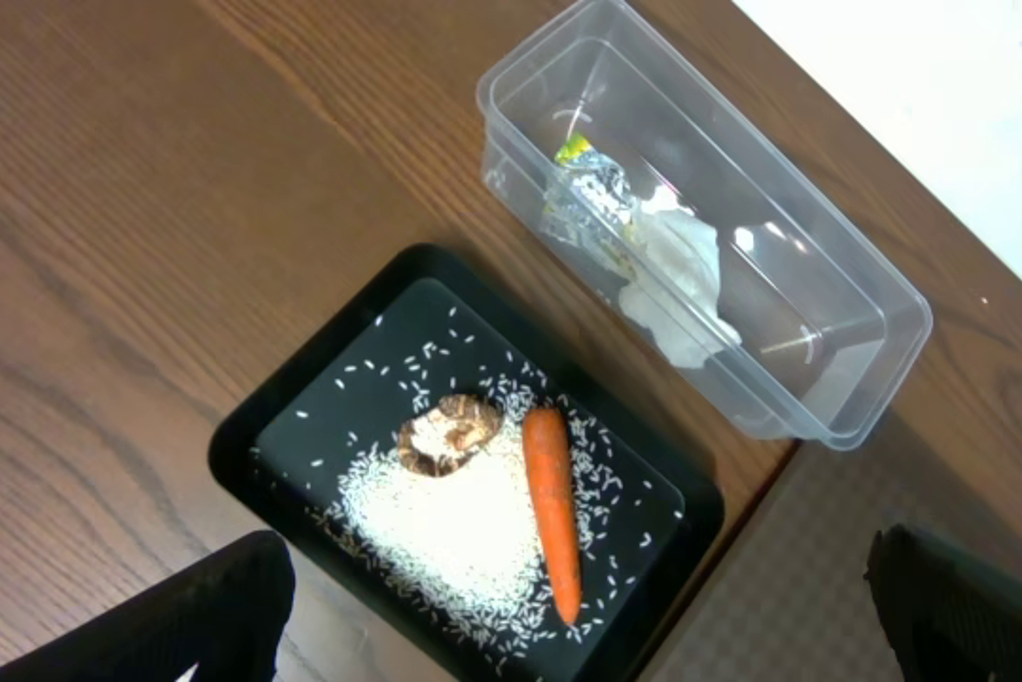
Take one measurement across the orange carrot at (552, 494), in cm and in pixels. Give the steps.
Physical span ≈ 13.4 cm
Edge pixels: (540, 410), (571, 624)
Span in the image = √((571 - 540)² + (624 - 410)²) = 216 px
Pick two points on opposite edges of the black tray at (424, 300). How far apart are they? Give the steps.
Physical span ≈ 28.6 cm
Edge pixels: (307, 344), (649, 638)
Span in the image = √((649 - 307)² + (638 - 344)²) = 451 px
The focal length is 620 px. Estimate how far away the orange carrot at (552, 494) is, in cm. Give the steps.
Distance = focal length × physical span / span in the image = 620 × 13.4 / 216 = 38.5 cm
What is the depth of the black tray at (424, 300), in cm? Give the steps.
Distance = focal length × physical span / span in the image = 620 × 28.6 / 451 = 39.3 cm
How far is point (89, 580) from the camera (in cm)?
33.4
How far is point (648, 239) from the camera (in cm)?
44.2
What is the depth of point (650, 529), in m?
0.423
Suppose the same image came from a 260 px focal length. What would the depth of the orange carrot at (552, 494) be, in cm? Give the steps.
Distance = focal length × physical span / span in the image = 260 × 13.4 / 216 = 16.1 cm
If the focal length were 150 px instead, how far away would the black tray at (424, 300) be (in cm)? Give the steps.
Distance = focal length × physical span / span in the image = 150 × 28.6 / 451 = 9.5 cm
